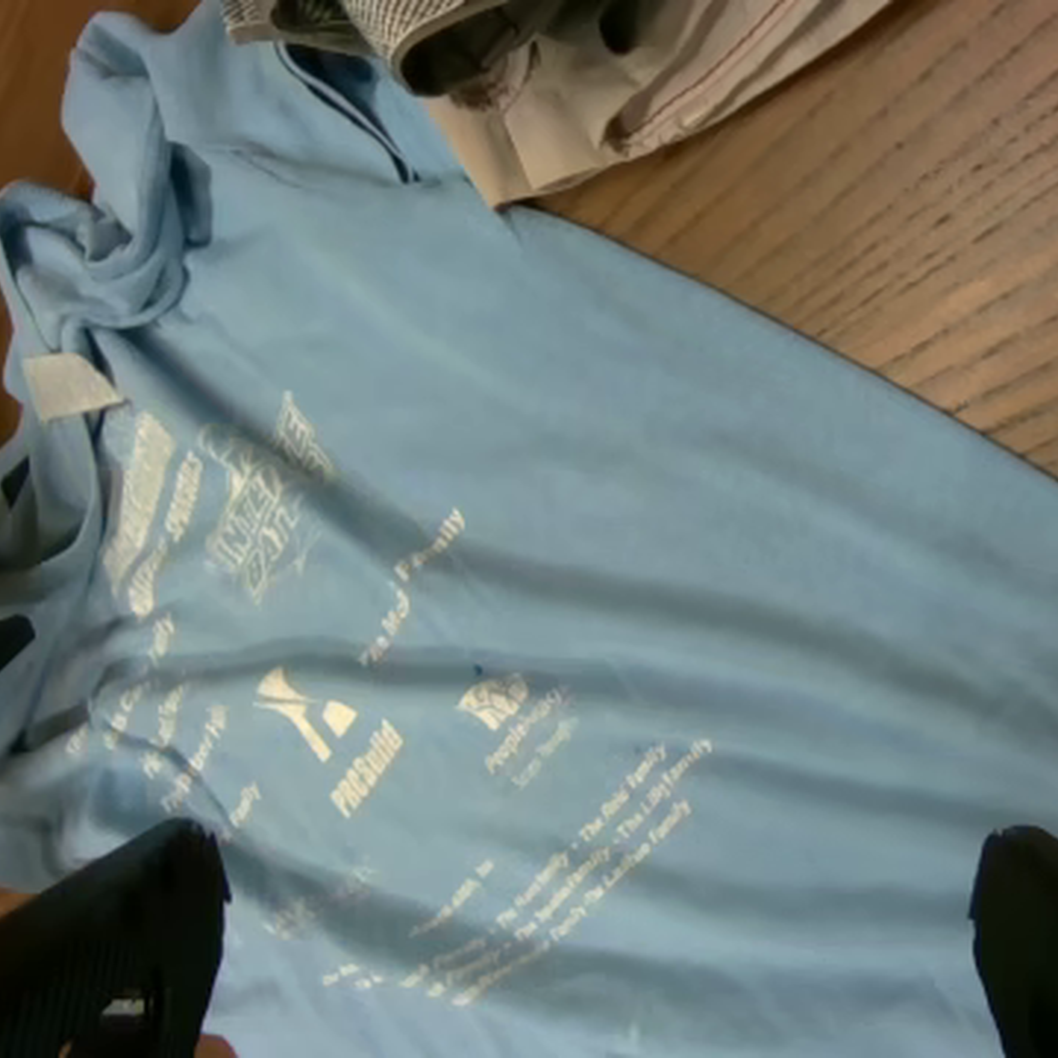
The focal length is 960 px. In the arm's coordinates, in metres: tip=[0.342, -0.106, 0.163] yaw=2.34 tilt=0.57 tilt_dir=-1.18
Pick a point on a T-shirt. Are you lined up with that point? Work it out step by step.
T-shirt: pixel (601, 642)
Where the gripper would land: (950, 531)
Offset right in the picture ≈ -0.104 m
Offset up in the picture ≈ -0.050 m
Picture right, in the arm's axes = (cos(yaw), sin(yaw)) = (cos(2.34), sin(2.34)) = (-0.696, 0.718)
Picture up, in the arm's axes = (-sin(yaw), cos(yaw)) = (-0.718, -0.696)
Move = offset right * picture right + offset up * picture up = -0.104 * (-0.696, 0.718) + (-0.050) * (-0.718, -0.696) = (0.108, -0.040) m
Goal = tip + move = (0.342, -0.106) + (0.108, -0.040) = (0.450, -0.146) m
Distance to move = sqrt(0.108^2 + (-0.040)^2) = 0.115 m
Lined up (within 0.02 m)? 0.115 >= 0.02, so no
